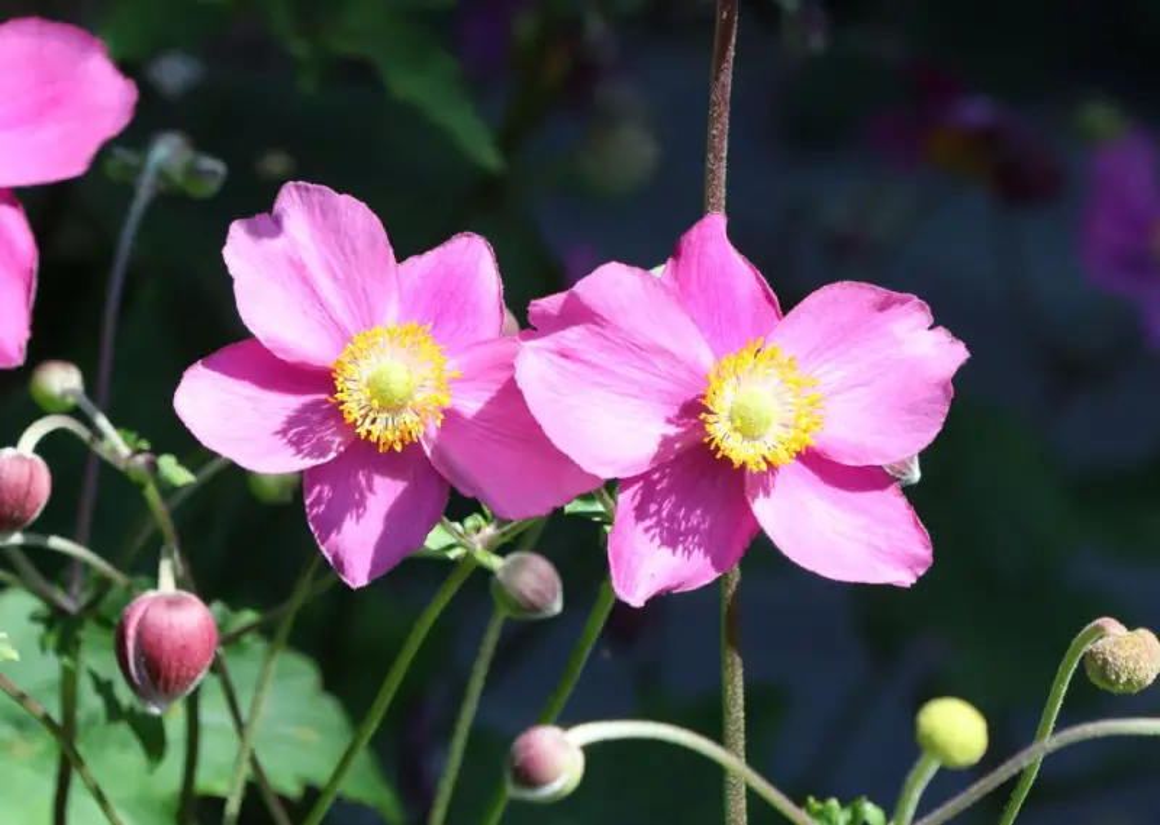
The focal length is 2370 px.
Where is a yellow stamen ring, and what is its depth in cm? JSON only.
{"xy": [392, 384], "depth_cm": 35.4}
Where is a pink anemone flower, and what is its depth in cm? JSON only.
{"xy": [743, 415], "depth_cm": 35.5}
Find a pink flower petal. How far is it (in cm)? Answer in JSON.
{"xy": [618, 374], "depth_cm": 35.8}
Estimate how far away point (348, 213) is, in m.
0.361
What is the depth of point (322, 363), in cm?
36.4
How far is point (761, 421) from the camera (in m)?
0.355
